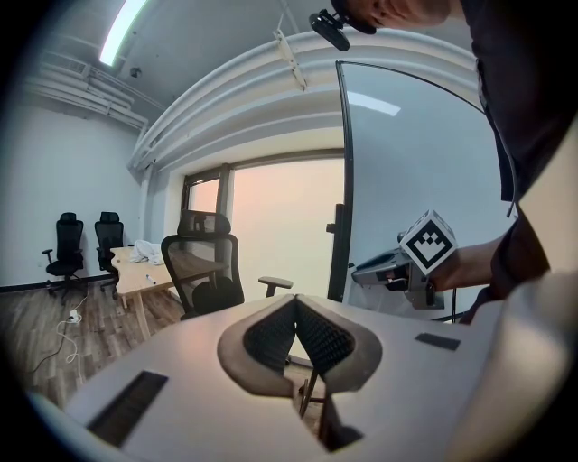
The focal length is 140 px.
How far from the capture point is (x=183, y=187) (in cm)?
170.5

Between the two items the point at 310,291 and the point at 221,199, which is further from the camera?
the point at 221,199

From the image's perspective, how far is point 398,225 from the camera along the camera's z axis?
0.918 ft

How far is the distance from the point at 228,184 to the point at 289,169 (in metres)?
0.75

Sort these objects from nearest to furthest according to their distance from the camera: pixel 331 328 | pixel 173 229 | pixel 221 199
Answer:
pixel 331 328 < pixel 221 199 < pixel 173 229

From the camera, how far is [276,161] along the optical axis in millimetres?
1206

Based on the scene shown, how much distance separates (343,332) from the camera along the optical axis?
0.194 feet

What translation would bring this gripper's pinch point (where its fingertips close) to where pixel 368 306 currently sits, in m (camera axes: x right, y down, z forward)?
(0.170, 0.126, 0.159)

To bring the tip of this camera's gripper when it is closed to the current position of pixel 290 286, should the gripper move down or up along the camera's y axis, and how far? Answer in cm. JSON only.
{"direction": "down", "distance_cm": 29.0}

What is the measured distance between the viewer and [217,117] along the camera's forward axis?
89.5 centimetres

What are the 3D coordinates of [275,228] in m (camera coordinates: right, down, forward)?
(-0.141, -0.007, 1.225)

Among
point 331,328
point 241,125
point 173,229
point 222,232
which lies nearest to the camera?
point 331,328

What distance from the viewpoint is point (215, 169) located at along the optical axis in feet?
4.81

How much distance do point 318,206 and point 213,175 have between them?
132.3 cm

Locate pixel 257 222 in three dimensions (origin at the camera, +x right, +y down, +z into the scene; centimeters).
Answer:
(-32.5, -6.9, 129.5)

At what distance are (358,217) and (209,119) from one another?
1.42 m

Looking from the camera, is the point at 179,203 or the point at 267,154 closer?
the point at 267,154

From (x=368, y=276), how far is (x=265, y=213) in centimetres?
113.6

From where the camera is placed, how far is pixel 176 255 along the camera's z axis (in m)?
0.58

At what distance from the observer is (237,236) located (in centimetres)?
138.4

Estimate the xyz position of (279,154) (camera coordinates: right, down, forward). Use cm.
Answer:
(-11.2, -70.0, 117.8)

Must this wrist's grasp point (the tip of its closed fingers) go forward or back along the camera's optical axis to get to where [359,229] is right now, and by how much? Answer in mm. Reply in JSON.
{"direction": "forward", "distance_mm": 190}

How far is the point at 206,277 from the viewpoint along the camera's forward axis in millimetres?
718

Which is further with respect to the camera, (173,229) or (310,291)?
(173,229)

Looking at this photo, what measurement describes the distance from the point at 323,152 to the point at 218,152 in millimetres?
997

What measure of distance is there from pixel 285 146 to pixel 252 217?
28.66 inches

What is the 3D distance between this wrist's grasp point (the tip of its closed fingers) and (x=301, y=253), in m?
1.05
